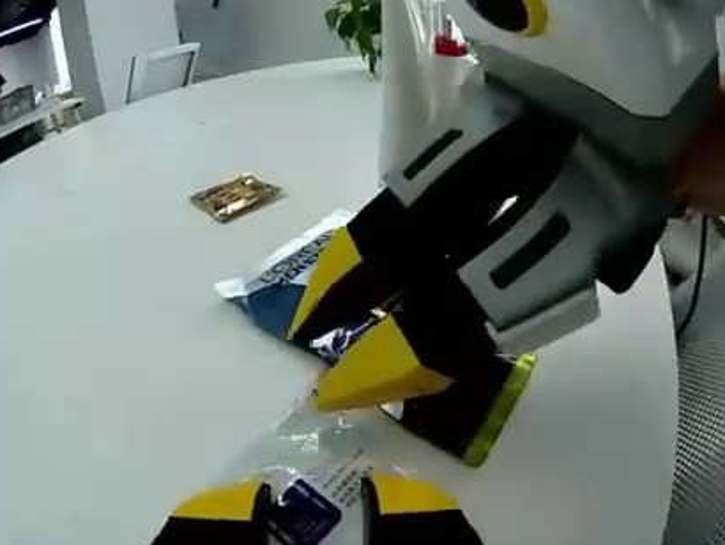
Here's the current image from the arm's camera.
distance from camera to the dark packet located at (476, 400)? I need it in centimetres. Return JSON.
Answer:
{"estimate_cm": 15.1}
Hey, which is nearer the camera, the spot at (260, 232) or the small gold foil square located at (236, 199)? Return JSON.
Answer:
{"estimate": "spot at (260, 232)"}
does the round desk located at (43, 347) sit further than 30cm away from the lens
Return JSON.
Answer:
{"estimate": false}
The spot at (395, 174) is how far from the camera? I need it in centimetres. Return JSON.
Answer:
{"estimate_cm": 13.5}
